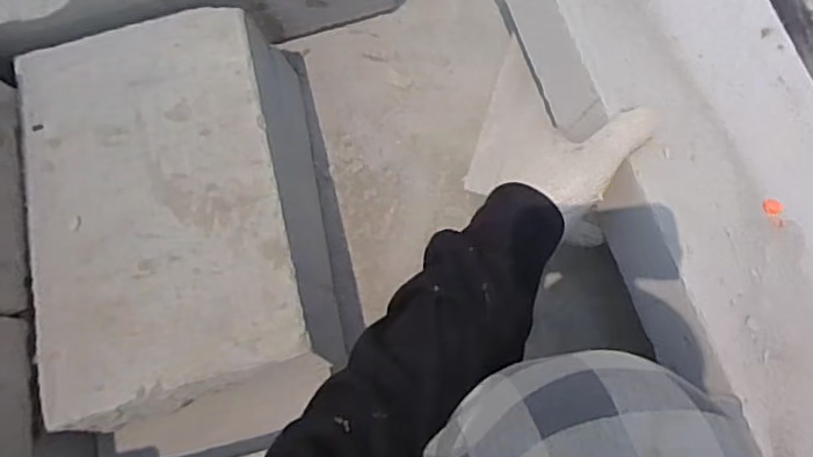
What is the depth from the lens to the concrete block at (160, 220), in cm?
61.4
